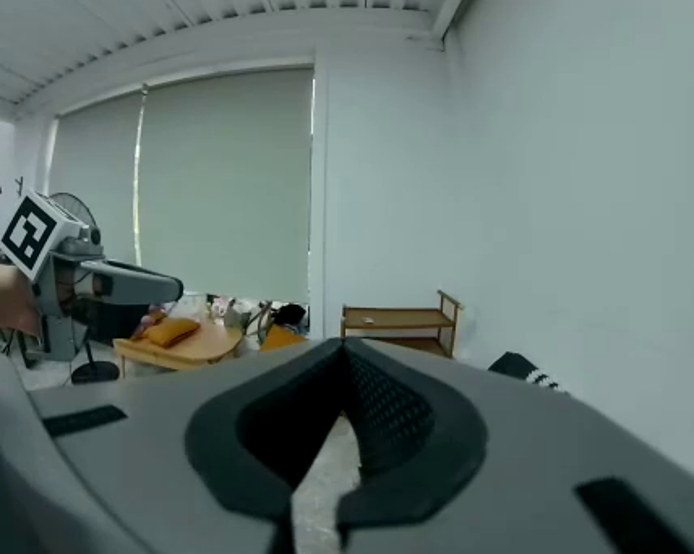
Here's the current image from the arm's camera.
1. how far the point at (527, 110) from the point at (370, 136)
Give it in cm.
I'd say 105.5 centimetres.
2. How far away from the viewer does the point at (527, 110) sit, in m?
It's roughly 0.829 metres from the lens.
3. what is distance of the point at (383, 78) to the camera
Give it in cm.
That's 146.5 centimetres.
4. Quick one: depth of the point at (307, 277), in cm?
It's 192.3 centimetres away.
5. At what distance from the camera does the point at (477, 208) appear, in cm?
The point at (477, 208) sits about 144.5 centimetres away.
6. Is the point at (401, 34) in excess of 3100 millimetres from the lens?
no
